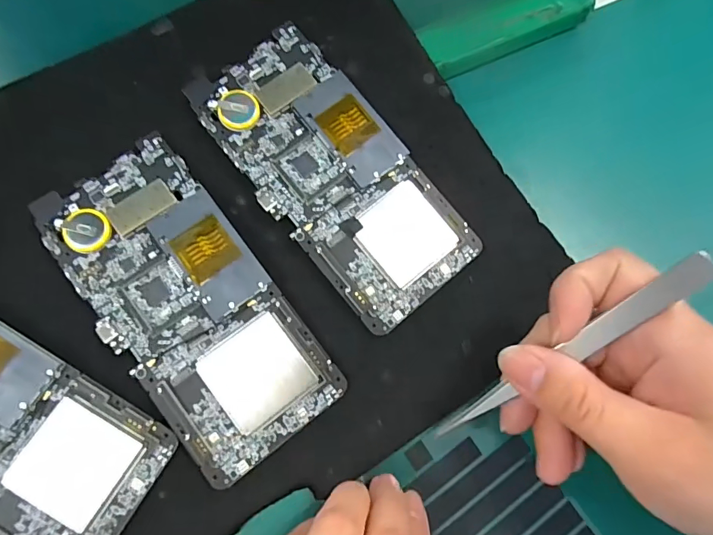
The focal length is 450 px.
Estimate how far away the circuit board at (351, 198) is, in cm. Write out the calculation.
Opposite edges: (237, 63), (433, 294)
Real size ~ 15.1 cm
Apparent size = sqrt((433 - 237)**2 + (294 - 63)**2) = 303 px
Depth = focal length * real size / apparent size = 450 * 15.1 / 303 = 22.4 cm
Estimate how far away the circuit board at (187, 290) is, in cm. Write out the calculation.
Opposite edges: (89, 178), (285, 441)
Real size ~ 15.1 cm
Apparent size = sqrt((285 - 89)**2 + (441 - 178)**2) = 328 px
Depth = focal length * real size / apparent size = 450 * 15.1 / 328 = 20.7 cm
